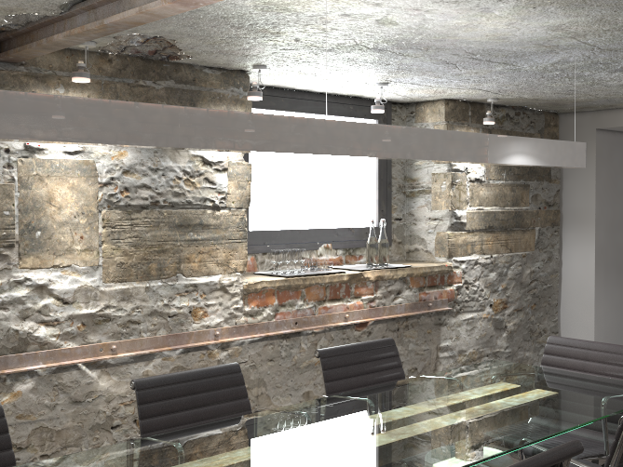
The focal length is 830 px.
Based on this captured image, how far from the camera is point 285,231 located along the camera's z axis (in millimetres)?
4928

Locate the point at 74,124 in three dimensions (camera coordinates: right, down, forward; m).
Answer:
(-0.58, -0.27, 2.03)

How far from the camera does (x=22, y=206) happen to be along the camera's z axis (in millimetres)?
3515

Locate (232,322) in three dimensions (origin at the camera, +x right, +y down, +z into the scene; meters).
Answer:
(-0.40, 0.45, 4.23)

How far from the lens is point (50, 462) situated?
2487 mm

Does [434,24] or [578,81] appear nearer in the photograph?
[434,24]

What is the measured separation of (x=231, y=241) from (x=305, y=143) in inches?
69.8

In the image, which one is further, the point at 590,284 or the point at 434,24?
the point at 590,284

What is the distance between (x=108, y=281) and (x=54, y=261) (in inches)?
10.7

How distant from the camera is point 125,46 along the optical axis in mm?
3672

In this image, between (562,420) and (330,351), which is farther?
(330,351)

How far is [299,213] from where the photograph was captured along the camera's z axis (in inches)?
198

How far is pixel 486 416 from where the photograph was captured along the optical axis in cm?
295

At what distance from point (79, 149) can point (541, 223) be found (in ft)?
11.9

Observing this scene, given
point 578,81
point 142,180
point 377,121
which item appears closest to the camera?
point 142,180

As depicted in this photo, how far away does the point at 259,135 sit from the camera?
2.40 metres

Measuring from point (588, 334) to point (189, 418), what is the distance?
12.9 feet

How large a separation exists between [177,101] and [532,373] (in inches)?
82.2

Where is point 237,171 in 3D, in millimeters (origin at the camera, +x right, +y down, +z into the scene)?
(-373, -315, 4218)

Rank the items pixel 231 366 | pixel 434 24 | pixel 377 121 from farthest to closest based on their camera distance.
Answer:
1. pixel 377 121
2. pixel 231 366
3. pixel 434 24

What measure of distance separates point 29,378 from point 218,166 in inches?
52.6

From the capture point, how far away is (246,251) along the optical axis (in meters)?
4.29

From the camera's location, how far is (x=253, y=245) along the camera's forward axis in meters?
4.77
